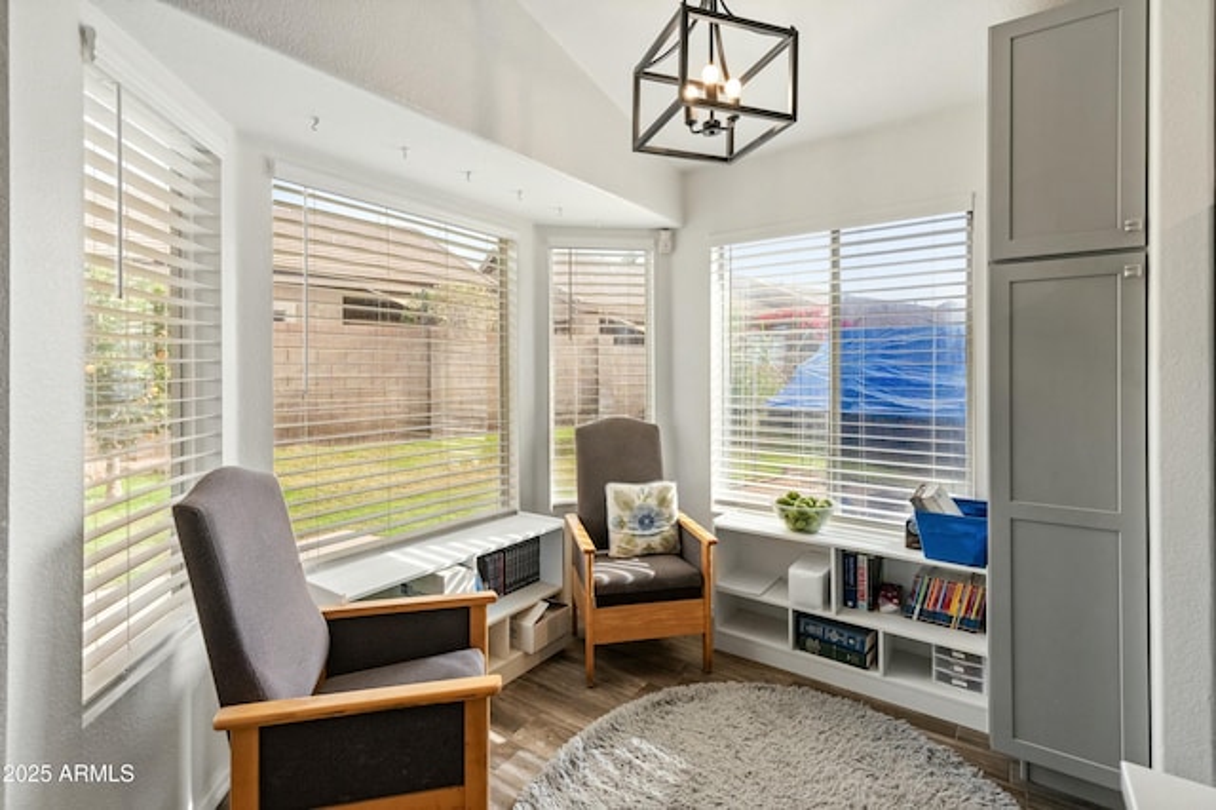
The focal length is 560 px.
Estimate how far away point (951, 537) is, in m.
2.324
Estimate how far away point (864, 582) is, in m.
2.654
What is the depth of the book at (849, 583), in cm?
269.5
